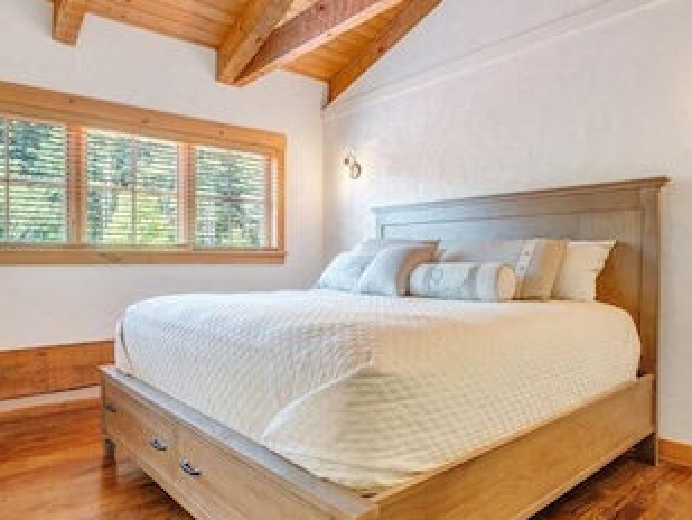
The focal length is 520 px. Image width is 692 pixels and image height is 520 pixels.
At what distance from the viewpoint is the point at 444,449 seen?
4.72 feet

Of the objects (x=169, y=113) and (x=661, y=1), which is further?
(x=169, y=113)

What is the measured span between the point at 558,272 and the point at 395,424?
1.77m

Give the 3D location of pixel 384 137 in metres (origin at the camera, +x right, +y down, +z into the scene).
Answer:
(0.30, -0.99, 4.24)

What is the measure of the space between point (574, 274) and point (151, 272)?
9.43 ft

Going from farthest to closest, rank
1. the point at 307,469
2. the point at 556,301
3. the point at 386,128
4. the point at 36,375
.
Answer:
1. the point at 386,128
2. the point at 36,375
3. the point at 556,301
4. the point at 307,469

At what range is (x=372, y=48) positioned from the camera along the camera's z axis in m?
4.37

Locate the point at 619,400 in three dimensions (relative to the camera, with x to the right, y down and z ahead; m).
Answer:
(1.23, 0.63, 2.36)

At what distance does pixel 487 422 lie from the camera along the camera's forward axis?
159 centimetres

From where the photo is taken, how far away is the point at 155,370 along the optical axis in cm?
217

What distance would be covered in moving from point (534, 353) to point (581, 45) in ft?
6.70

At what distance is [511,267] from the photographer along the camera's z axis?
2688mm

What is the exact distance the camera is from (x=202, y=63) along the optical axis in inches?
160

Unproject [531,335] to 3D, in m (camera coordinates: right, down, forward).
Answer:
(0.67, 0.27, 1.89)

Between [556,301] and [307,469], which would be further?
[556,301]

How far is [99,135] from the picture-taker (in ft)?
11.9

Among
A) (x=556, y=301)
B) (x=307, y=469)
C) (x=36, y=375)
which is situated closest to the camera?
(x=307, y=469)

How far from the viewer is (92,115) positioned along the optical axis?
11.6 ft

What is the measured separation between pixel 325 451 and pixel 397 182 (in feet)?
9.96

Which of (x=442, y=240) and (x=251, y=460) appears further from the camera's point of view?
(x=442, y=240)

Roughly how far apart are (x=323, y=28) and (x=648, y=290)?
98.5 inches

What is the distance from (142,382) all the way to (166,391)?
285mm

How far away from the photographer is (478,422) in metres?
1.56
